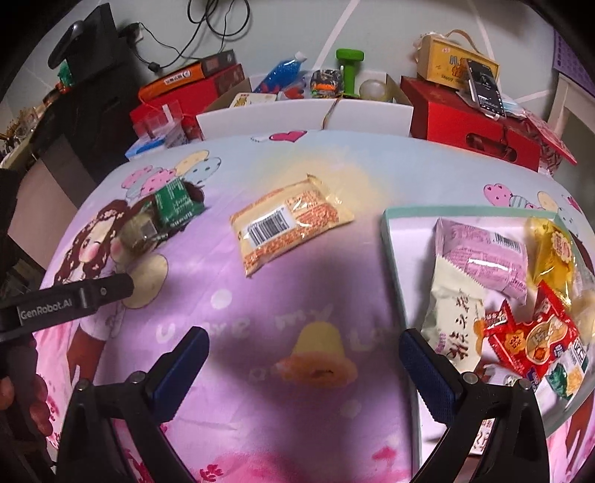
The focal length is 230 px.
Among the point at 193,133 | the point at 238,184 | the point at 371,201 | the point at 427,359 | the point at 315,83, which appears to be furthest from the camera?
the point at 193,133

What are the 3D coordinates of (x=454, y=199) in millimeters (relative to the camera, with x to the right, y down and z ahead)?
(181, -74, 220)

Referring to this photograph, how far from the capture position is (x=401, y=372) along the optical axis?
0.452 ft

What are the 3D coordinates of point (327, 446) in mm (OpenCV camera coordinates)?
(17, 124, 116)

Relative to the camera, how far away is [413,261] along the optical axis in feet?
0.60

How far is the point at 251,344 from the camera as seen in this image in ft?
0.53

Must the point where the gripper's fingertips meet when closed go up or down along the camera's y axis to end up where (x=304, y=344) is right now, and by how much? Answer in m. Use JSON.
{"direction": "down", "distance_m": 0.023}

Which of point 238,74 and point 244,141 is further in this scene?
point 238,74

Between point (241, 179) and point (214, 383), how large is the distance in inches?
9.07

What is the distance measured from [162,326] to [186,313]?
0.095 feet

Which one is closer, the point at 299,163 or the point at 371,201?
the point at 371,201

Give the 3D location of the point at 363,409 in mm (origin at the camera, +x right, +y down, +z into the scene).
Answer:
(42, 100, 128)

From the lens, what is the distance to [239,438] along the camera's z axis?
12.2 cm

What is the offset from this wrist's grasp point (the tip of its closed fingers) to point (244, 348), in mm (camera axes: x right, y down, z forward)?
(-44, 28, 30)

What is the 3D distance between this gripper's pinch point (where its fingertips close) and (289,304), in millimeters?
48

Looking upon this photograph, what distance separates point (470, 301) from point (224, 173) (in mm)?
310

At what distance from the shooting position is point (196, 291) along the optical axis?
0.19m

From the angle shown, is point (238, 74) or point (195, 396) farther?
point (238, 74)

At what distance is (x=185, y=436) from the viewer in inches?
4.78

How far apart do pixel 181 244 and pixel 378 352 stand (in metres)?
0.21

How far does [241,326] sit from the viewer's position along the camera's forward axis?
16.9 cm

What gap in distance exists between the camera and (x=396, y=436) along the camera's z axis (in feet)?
0.37

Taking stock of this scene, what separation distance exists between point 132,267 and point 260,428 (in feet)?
0.71

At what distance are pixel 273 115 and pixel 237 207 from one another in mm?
229

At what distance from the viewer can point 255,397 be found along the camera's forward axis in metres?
0.14

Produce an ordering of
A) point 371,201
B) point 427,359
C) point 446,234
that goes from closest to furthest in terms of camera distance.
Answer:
point 427,359
point 446,234
point 371,201

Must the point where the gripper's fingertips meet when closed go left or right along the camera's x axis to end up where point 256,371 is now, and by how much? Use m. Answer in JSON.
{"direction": "left", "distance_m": 0.034}
